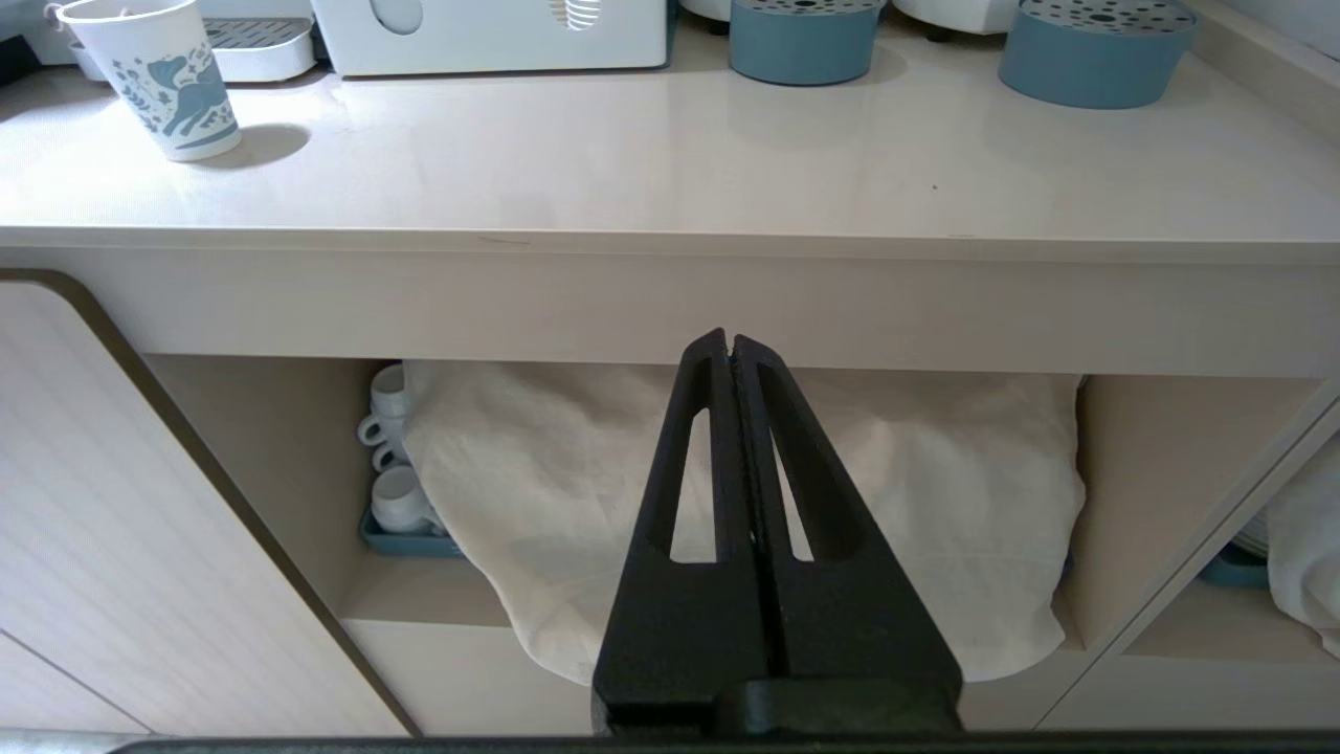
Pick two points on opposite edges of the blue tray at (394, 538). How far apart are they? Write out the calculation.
Real span ≈ 10.9 cm
Edges: (360, 526), (450, 558)
Span in pixels = √((450 - 360)² + (558 - 526)²) = 96 px
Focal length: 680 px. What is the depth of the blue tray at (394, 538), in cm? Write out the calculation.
Distance = focal length · real span / span in pixels = 680 · 10.9 / 96 = 77.2 cm
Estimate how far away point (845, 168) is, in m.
0.434
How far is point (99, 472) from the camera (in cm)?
56.1
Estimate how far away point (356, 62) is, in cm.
56.2
